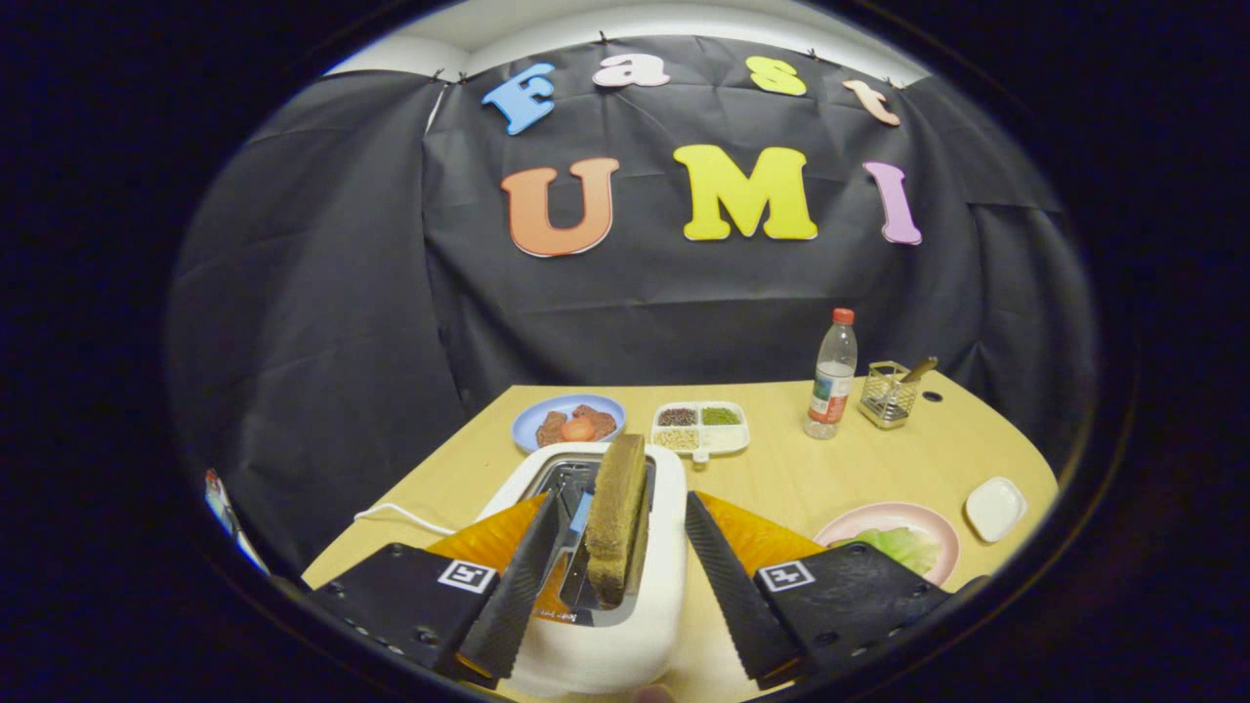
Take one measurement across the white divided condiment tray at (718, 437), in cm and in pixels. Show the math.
Actual size ≈ 16.1 cm
Opposite edges: (651, 428), (748, 428)
Size in the image = 748 - 651 = 97 px
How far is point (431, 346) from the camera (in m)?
0.727
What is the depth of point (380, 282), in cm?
57.7
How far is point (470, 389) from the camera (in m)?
0.832
